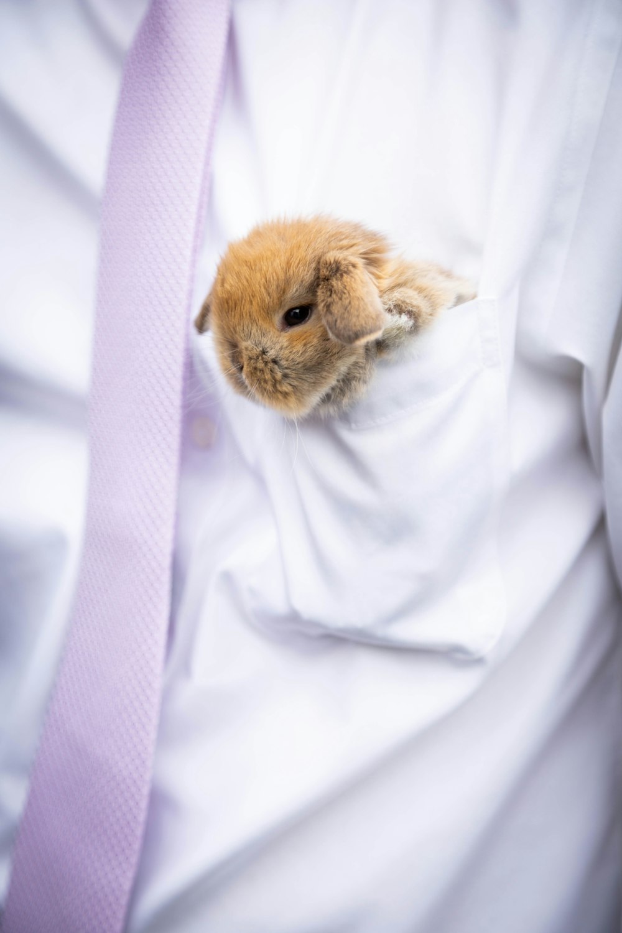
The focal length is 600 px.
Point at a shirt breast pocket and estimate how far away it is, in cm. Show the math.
Pixel: (395, 502)
Endpoints: (334, 634), (485, 298)
Size in pixels = √((485 - 334)² + (634 - 298)²) = 368 px
Actual size ≈ 12.3 cm
Distance = focal length · actual size / size in pixels = 600 · 12.3 / 368 = 20.1 cm
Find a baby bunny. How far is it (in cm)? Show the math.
Pixel: (316, 311)
Endpoints: (201, 332), (467, 282)
Size in pixels = √((467 - 201)² + (332 - 282)²) = 271 px
Actual size ≈ 8.4 cm
Distance = focal length · actual size / size in pixels = 600 · 8.4 / 271 = 18.6 cm
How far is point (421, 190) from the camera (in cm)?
22.1
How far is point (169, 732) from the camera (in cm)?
22.1
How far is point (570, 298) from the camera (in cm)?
20.3
